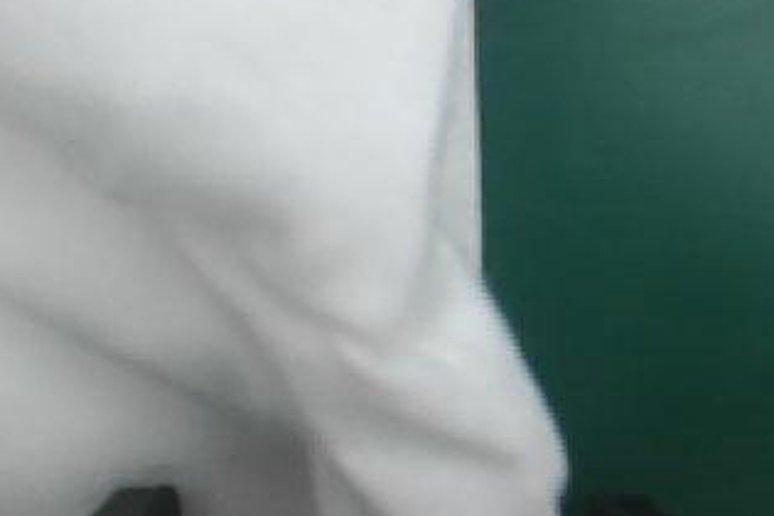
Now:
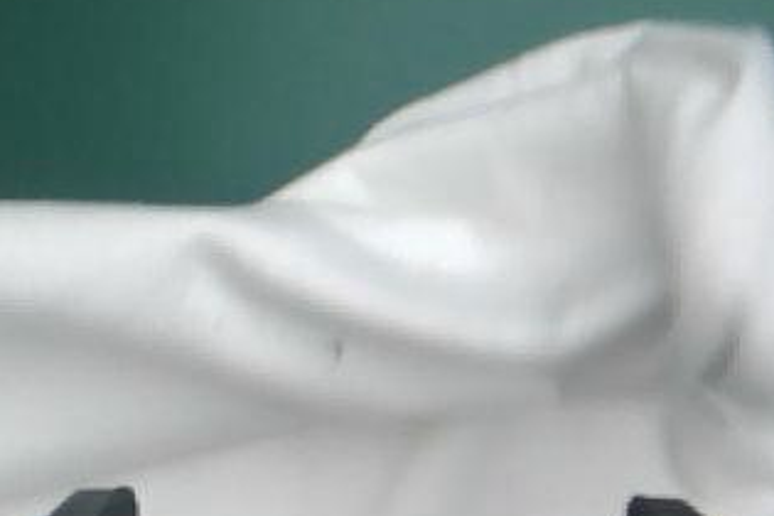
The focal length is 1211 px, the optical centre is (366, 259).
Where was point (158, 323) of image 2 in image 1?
out of view
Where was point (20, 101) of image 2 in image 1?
out of view
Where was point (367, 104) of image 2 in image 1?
out of view
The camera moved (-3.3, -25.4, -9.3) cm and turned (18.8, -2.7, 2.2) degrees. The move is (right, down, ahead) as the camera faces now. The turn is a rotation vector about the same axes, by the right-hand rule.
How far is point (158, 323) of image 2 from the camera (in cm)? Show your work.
Same point in image 1: out of view, so can't triangulate
Estimated depth ≈ 21.1 cm
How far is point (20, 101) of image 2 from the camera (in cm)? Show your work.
Same point in image 1: out of view, so can't triangulate
Estimated depth ≈ 21.4 cm
